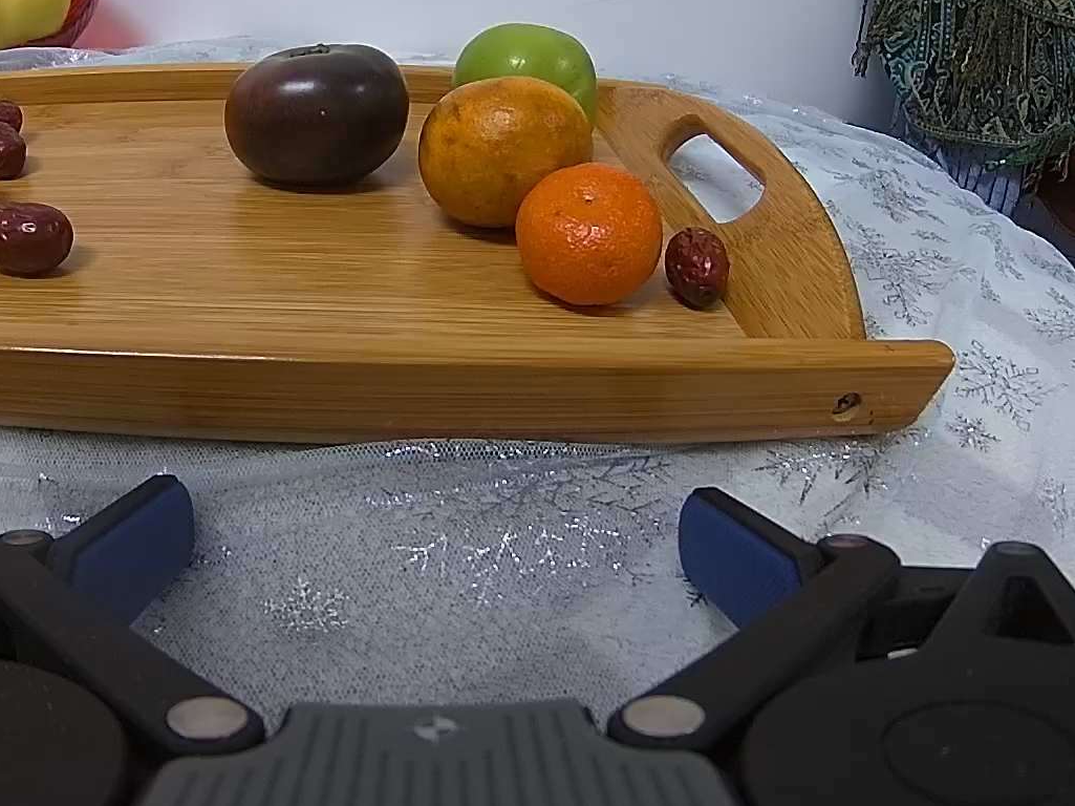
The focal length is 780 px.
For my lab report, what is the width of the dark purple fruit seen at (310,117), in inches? About 2.5 in.
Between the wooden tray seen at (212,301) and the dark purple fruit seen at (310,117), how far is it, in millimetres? About 80 mm.
